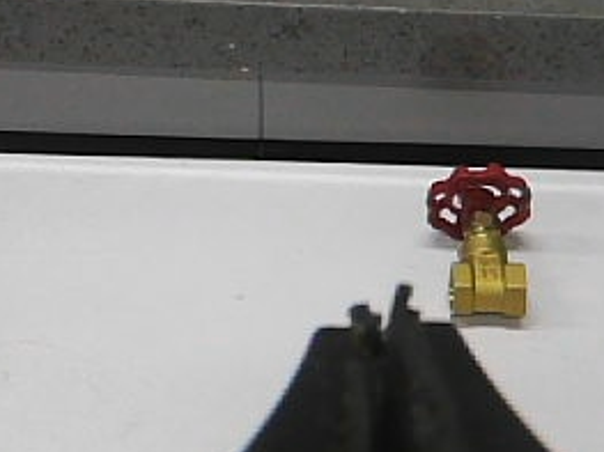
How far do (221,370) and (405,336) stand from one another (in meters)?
0.382

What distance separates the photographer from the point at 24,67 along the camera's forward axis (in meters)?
0.607

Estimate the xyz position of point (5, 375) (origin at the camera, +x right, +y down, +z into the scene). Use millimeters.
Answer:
(-124, 62, 494)

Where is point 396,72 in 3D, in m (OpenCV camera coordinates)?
(0.050, -0.082, 0.594)

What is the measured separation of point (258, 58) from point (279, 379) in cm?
18.5

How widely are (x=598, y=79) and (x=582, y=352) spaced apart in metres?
0.161

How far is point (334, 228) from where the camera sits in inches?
22.87

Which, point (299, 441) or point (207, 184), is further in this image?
point (207, 184)

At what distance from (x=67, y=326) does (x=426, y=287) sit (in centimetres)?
16.6

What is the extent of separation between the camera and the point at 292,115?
617 mm

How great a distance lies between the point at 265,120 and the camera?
621 mm

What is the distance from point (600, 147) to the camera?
618mm

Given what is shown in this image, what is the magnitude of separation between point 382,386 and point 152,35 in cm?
49.3

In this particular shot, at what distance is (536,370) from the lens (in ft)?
1.624

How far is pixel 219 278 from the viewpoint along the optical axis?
54.8 centimetres

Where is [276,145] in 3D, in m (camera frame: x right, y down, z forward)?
(-0.014, -0.045, 0.632)

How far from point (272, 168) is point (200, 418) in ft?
0.628

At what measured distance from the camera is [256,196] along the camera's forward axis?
606 mm

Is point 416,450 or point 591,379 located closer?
point 416,450

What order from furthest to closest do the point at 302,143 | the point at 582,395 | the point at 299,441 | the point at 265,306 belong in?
1. the point at 302,143
2. the point at 265,306
3. the point at 582,395
4. the point at 299,441

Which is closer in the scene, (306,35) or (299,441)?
(299,441)

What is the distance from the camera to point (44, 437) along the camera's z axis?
46.6cm

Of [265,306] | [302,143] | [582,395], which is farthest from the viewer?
[302,143]
